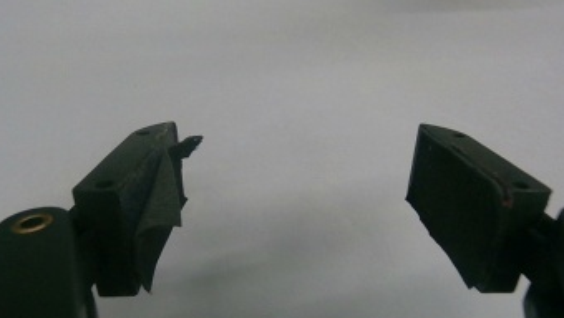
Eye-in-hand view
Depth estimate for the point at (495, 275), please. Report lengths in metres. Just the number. 0.080
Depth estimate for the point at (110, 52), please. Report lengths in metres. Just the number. 0.176
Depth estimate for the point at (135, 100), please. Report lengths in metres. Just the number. 0.158
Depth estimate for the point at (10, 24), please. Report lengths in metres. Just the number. 0.179
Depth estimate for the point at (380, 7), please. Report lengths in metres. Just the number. 0.246
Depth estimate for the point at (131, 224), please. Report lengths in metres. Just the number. 0.077
